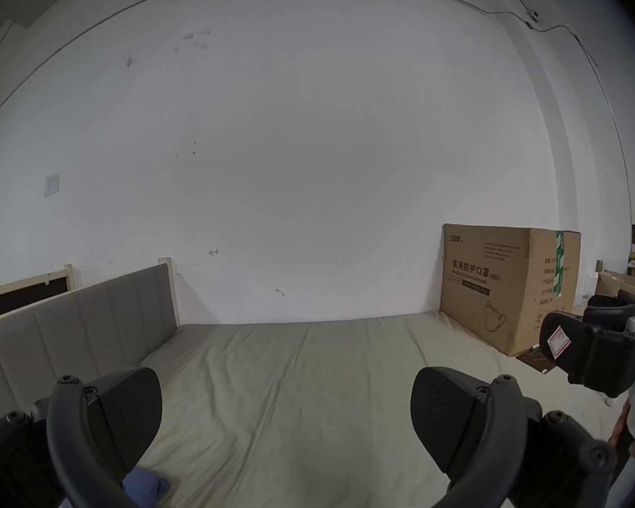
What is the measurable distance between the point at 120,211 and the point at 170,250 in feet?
1.390

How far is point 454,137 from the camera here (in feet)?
3.883

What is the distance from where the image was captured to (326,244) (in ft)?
3.865

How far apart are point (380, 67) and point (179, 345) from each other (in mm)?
1840

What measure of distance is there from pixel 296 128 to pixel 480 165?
1147 millimetres

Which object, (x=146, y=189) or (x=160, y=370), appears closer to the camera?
(x=160, y=370)

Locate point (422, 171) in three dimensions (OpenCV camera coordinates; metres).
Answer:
(0.587, -0.452, 1.188)

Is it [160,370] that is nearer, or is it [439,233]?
[160,370]

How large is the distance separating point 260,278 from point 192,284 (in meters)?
0.377

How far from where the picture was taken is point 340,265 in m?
1.197

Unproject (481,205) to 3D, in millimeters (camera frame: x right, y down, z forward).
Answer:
(1035, -306, 1247)

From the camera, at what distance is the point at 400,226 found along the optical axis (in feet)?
3.967

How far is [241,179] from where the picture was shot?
1097mm

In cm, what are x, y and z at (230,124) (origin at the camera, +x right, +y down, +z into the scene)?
(-43.5, -68.3, 105.7)

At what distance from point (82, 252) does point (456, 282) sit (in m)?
2.274

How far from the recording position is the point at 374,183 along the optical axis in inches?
46.04

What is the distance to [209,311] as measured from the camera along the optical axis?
1.149 meters

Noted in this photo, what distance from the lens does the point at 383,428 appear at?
46.9 cm

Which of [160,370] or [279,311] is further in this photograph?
[279,311]

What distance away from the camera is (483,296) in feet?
2.972

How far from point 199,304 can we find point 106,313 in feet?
1.943
